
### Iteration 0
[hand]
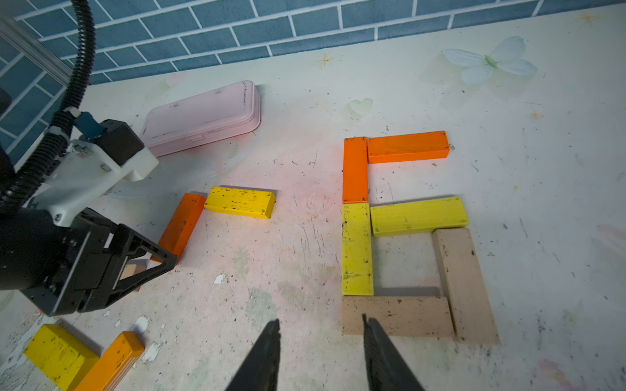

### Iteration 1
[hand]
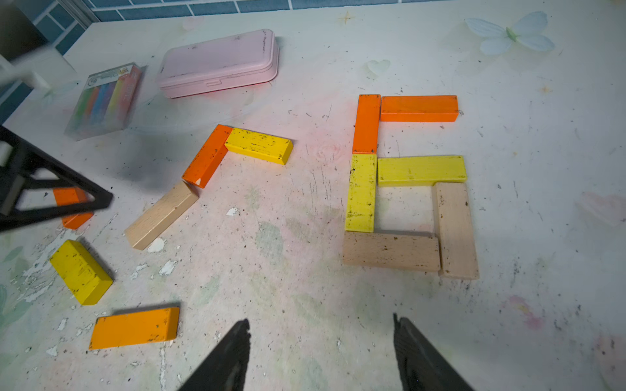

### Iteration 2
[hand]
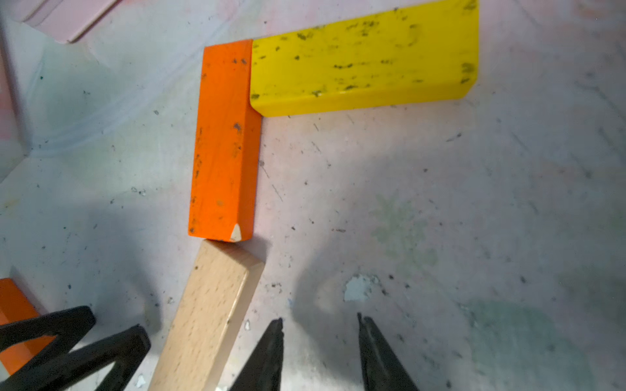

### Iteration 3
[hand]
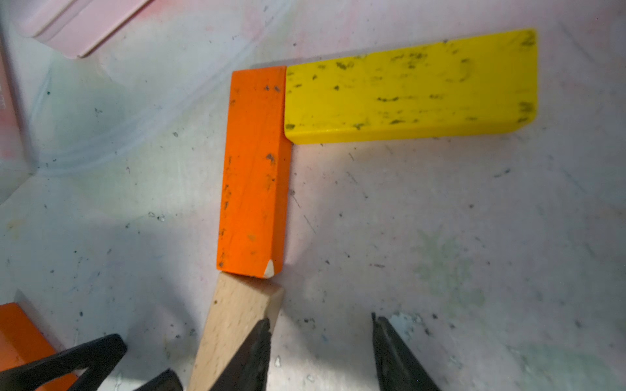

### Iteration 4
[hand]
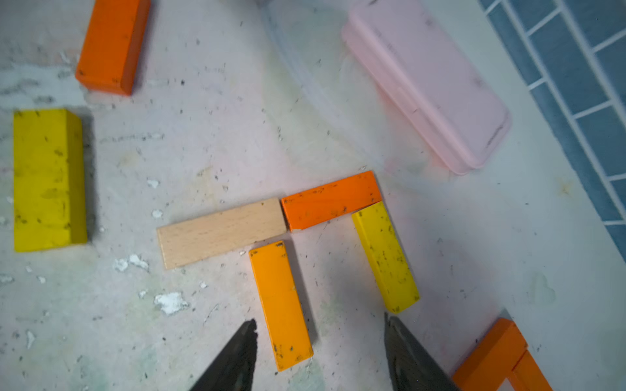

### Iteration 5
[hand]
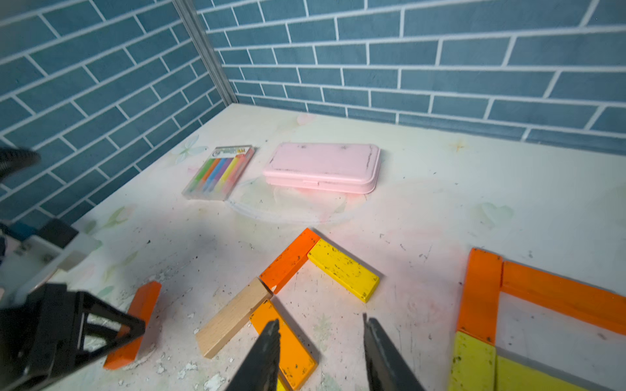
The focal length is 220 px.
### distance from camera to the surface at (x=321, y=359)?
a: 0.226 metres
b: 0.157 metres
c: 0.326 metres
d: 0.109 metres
a: 0.226 metres

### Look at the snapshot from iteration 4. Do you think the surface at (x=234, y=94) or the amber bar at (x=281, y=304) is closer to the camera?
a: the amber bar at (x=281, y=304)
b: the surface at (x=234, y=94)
a: the amber bar at (x=281, y=304)

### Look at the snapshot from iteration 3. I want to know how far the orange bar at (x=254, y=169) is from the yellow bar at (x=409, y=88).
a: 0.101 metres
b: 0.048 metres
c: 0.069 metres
c: 0.069 metres

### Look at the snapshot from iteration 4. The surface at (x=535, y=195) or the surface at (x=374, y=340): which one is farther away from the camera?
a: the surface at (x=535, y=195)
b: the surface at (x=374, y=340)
a: the surface at (x=535, y=195)

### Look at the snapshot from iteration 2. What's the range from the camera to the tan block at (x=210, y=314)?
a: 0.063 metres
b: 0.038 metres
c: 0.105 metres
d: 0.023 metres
c: 0.105 metres

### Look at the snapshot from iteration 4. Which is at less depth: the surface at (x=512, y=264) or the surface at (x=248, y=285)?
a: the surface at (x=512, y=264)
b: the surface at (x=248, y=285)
b: the surface at (x=248, y=285)

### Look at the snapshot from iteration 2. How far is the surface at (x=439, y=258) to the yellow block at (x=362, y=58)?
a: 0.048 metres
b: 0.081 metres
b: 0.081 metres

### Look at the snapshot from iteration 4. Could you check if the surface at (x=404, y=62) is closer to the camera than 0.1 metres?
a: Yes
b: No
b: No

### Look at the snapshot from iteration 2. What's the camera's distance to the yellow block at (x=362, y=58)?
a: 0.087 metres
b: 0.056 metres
a: 0.087 metres

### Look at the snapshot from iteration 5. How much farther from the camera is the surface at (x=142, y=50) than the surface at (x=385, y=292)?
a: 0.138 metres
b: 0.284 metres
b: 0.284 metres

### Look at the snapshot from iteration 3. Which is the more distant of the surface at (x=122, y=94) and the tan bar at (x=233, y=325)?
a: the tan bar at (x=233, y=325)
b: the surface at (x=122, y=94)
b: the surface at (x=122, y=94)

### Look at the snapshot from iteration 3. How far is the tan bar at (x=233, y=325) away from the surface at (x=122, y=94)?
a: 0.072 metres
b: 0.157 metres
b: 0.157 metres

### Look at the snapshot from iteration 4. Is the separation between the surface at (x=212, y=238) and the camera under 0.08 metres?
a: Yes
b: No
b: No

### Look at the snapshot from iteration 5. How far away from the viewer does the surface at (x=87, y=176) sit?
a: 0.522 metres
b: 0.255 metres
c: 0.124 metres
a: 0.522 metres

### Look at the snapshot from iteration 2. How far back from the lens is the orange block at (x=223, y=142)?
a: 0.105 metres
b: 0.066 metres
a: 0.105 metres

